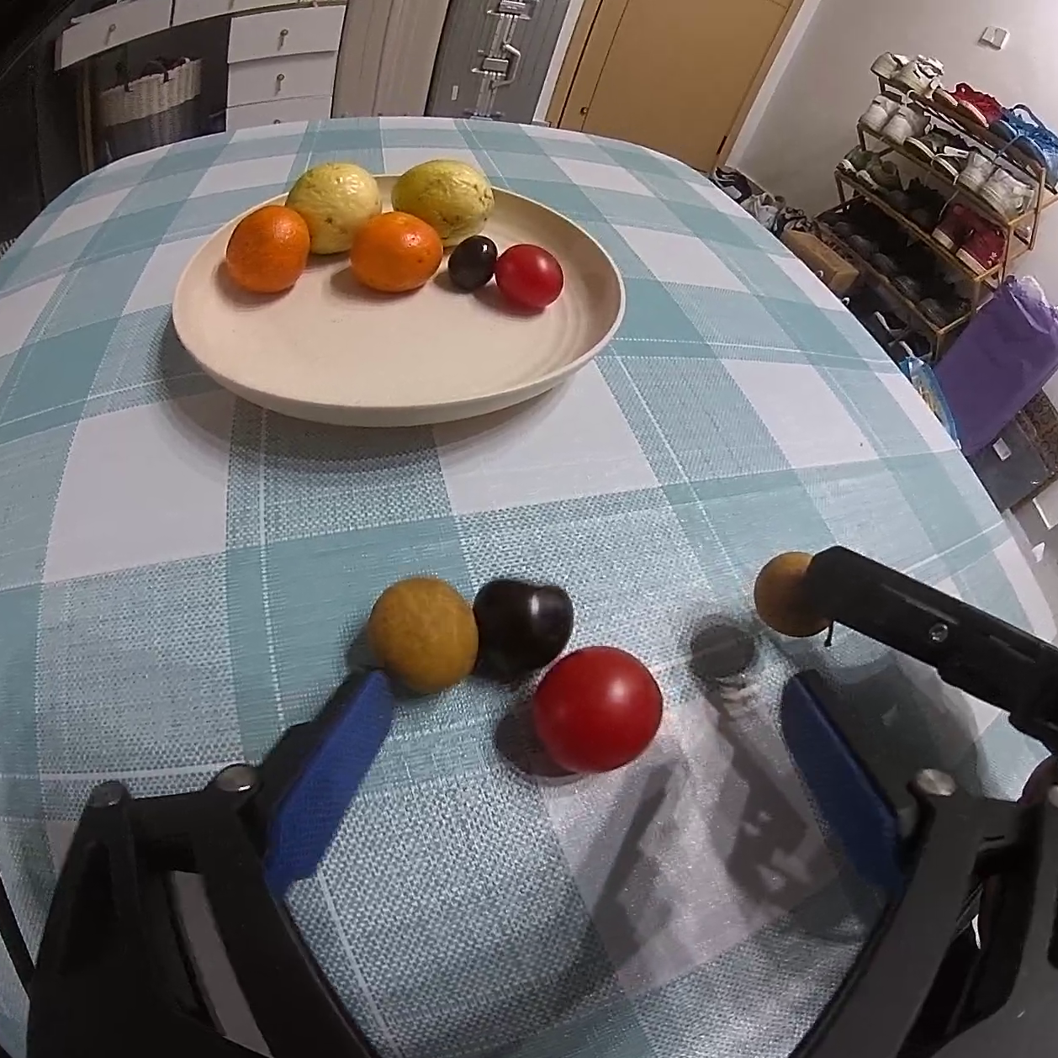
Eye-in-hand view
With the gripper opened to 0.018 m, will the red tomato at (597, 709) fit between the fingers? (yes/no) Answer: No
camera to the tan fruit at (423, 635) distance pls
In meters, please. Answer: 0.112 m from the camera.
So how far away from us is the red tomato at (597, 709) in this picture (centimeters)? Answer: Roughly 11.0 cm from the viewpoint.
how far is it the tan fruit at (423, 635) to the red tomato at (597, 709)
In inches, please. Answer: It's about 1.7 in.
